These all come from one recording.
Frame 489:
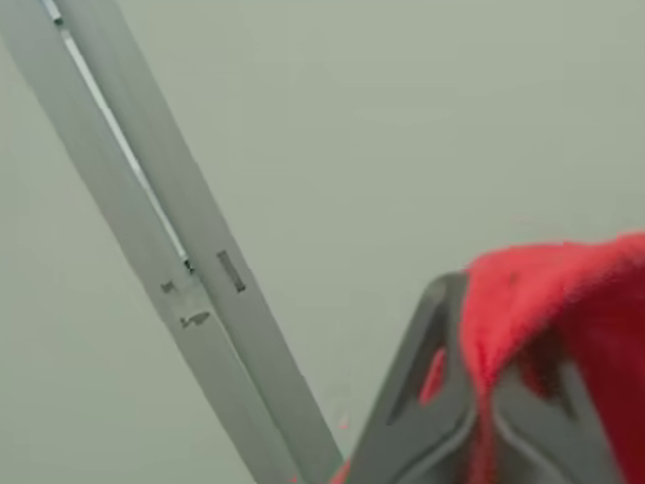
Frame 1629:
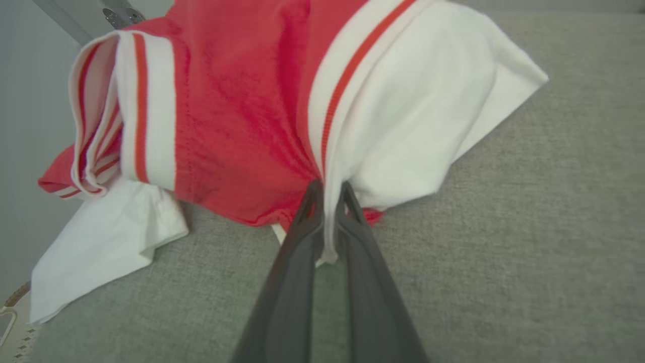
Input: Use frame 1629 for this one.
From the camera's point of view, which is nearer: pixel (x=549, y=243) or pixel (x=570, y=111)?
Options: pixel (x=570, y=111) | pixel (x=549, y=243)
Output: pixel (x=549, y=243)
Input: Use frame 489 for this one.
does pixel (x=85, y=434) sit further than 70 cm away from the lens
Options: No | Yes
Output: No
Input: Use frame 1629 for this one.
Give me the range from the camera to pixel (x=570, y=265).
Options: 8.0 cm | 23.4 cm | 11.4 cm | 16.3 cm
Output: 8.0 cm
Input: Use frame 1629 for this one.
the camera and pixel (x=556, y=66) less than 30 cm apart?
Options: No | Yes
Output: Yes
